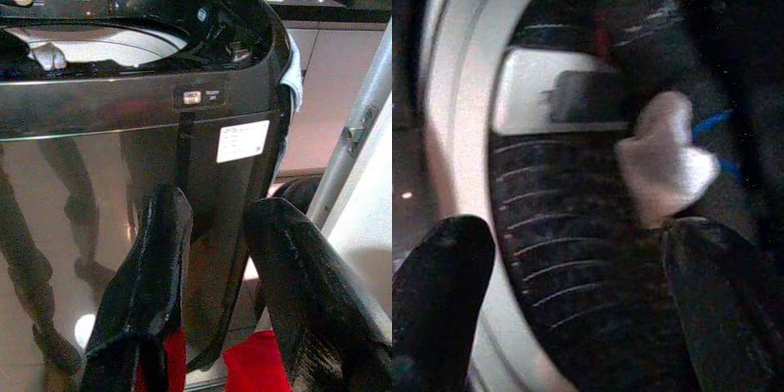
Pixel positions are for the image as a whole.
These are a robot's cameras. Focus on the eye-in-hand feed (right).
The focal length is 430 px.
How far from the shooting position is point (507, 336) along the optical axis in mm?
475

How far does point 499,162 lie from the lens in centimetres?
50.4

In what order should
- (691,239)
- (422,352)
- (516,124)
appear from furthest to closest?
(516,124) > (691,239) > (422,352)

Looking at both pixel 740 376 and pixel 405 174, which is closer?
pixel 740 376

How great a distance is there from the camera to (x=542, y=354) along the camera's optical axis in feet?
1.586

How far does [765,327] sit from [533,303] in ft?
1.551

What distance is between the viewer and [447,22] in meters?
0.392

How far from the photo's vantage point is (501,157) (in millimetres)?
505

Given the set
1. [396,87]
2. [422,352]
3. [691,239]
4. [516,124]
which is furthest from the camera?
[516,124]

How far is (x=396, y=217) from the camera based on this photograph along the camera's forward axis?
0.366 m

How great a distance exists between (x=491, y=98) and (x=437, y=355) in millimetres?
445

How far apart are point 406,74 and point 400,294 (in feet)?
1.158

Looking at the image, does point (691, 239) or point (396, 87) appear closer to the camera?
point (691, 239)

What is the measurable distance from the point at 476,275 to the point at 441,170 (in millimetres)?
359

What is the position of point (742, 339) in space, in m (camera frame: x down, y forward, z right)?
(0.022, 0.069, 0.024)

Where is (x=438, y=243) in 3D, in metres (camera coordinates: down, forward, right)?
(0.009, 0.077, -0.028)

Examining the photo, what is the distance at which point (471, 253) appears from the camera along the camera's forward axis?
8.2 cm

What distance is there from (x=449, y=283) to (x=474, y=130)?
1.391 ft

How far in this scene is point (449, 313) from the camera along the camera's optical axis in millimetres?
68

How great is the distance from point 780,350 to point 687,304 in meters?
0.030

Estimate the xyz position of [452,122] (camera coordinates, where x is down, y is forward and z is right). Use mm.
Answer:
(-79, 445, -145)

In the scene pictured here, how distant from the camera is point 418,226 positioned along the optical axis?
385 millimetres
